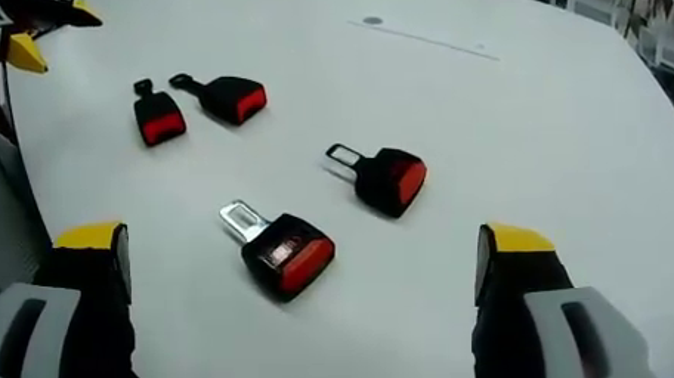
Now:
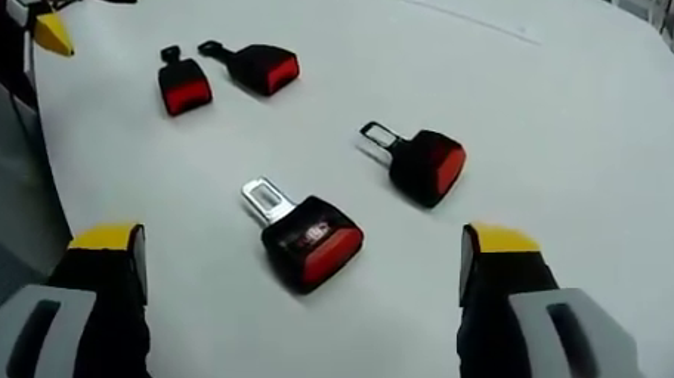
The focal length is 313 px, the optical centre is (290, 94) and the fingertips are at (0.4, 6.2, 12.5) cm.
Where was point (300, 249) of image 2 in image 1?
[278, 261]
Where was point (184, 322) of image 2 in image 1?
[174, 335]
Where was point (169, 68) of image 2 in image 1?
[143, 101]
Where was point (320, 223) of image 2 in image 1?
[294, 237]
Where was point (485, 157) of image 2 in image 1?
[446, 168]
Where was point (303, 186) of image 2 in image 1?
[276, 206]
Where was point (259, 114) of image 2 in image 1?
[230, 142]
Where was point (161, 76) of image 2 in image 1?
[137, 109]
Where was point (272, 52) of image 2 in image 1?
[240, 83]
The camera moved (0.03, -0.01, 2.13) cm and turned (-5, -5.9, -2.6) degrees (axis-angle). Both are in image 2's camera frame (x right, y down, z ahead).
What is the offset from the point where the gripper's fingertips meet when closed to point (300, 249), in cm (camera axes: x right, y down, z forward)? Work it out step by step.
In image 1: (278, 261)
Lens distortion: too large to triangulate
Estimated depth ≈ 16.4 cm
Right of the camera ≈ 0.6 cm
Down from the camera ≈ 8.9 cm
Offset = (right, down, depth) - fingertips = (0.6, 8.9, 16.4) - (0.4, 6.2, 12.5) = (0.2, 2.7, 3.9) cm
Between the fingers? no
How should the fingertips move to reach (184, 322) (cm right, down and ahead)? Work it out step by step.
In image 1: (174, 335)
Lens distortion: too large to triangulate
Estimated depth ≈ 14.7 cm
Right of the camera ≈ -6.6 cm
Down from the camera ≈ 14.1 cm
Offset = (right, down, depth) - fingertips = (-6.6, 14.1, 14.7) - (0.4, 6.2, 12.5) = (-7.0, 7.9, 2.2) cm
Between the fingers? no
